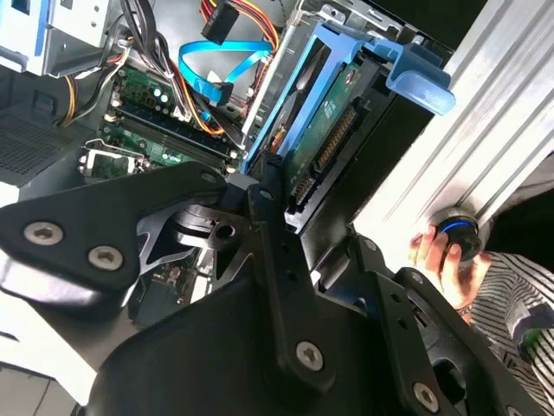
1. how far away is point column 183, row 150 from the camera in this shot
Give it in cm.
It's about 42 centimetres away.
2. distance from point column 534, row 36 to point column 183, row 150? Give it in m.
0.42 metres or so.
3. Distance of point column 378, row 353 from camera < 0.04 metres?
no
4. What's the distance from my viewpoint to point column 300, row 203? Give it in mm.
The camera is 125 millimetres from point column 300, row 203.
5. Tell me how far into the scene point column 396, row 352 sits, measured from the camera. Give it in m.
About 0.07 metres.
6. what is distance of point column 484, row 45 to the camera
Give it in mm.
383 millimetres, roughly.
